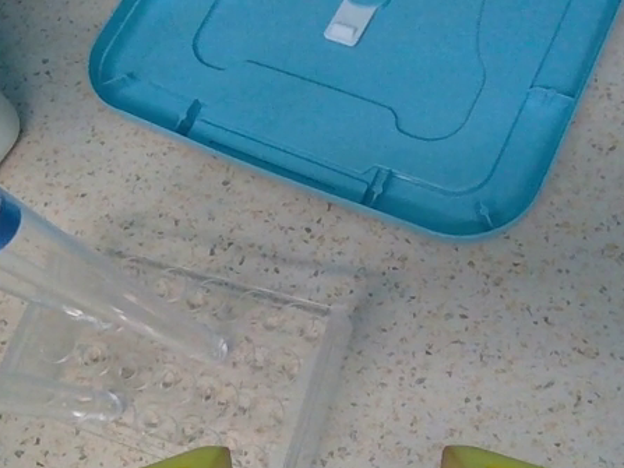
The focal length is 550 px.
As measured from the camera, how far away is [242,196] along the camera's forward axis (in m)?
0.276

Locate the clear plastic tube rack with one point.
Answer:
[243, 351]

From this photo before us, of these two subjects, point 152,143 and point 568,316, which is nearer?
point 568,316

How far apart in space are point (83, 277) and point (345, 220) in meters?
0.143

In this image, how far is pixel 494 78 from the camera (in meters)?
0.271

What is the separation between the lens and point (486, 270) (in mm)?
243

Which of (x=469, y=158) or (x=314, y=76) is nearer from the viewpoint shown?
(x=469, y=158)

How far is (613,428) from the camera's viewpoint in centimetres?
21.1

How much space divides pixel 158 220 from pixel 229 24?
117 millimetres

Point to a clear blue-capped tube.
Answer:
(62, 273)

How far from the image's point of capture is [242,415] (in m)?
0.236

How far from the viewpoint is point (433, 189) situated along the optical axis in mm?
257

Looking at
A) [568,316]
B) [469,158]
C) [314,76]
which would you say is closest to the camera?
[568,316]

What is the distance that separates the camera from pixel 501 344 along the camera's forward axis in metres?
0.230

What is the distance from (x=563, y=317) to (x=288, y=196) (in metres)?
0.138

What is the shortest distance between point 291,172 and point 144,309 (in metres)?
0.114

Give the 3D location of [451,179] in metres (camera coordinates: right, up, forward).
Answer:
(0.065, 0.025, 0.255)

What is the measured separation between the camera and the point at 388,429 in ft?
0.738

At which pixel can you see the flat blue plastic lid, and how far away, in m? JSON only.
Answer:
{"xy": [395, 56], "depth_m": 0.284}

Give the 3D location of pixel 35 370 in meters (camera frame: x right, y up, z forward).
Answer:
(-0.132, -0.065, 0.259)
